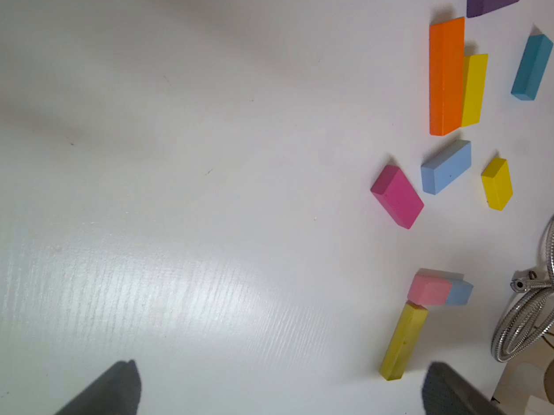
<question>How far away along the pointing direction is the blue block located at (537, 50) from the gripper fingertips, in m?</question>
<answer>0.300 m.</answer>
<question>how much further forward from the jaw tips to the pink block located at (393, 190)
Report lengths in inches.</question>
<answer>7.1 in.</answer>
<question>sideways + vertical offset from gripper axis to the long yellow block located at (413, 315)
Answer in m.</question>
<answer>Right by 0.151 m, down by 0.167 m.</answer>
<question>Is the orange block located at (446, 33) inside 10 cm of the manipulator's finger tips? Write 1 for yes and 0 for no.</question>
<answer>0</answer>
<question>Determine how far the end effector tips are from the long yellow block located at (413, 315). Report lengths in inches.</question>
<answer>11.6 in.</answer>
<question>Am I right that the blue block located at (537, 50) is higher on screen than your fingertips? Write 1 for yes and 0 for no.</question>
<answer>1.</answer>
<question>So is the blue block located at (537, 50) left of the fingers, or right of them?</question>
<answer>Right.</answer>
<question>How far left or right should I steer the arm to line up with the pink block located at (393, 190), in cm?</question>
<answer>Right by 9.9 cm.</answer>
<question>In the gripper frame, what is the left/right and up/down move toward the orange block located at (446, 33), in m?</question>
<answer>Right by 0.137 m, up by 0.100 m.</answer>
